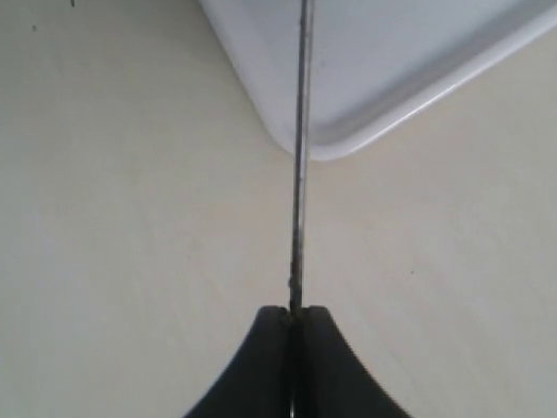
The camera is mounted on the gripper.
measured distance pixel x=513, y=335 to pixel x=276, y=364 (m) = 0.134
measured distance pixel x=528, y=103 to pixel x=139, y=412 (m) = 0.218
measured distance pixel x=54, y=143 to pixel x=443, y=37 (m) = 0.219
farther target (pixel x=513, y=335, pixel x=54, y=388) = pixel x=54, y=388
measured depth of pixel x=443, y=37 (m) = 0.219
